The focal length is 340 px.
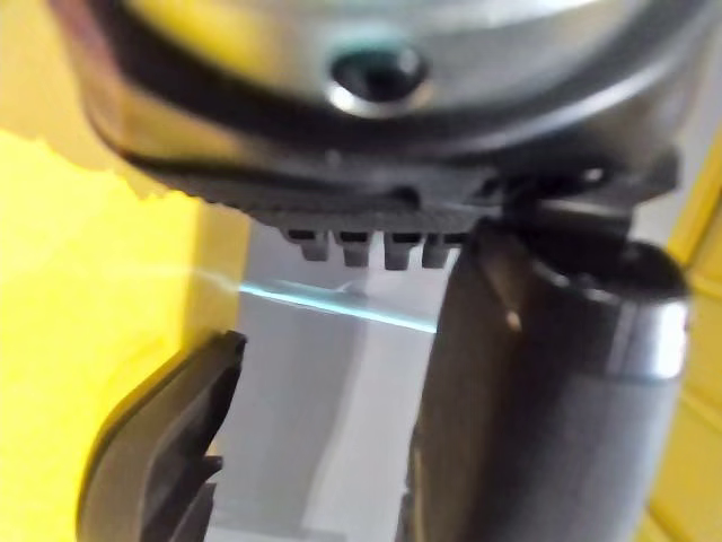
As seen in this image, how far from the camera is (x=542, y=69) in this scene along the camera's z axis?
43mm

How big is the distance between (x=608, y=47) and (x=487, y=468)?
2.22 inches

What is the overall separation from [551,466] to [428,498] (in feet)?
0.089

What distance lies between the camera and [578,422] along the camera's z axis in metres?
0.042

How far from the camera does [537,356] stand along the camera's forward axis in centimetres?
4.3

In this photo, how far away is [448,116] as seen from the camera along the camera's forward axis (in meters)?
0.047

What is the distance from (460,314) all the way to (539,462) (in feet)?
0.075

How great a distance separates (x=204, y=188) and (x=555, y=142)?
0.185 ft

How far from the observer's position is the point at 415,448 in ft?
0.227

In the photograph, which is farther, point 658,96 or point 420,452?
point 420,452

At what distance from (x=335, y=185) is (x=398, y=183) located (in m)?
0.010

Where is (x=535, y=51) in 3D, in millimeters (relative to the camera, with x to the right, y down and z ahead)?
(19, -29, 42)

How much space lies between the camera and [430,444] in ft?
0.204

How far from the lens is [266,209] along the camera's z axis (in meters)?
0.069

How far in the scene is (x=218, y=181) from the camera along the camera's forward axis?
5.6cm

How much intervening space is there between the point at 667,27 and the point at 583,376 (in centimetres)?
4.1

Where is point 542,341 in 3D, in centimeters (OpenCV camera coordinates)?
(2.1, 0.7, 4.3)

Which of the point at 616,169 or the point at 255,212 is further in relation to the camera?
the point at 255,212

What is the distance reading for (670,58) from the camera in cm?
4.0

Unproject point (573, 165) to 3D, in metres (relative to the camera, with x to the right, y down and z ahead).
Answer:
(0.029, -0.019, 0.050)

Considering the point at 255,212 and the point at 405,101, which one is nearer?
the point at 405,101
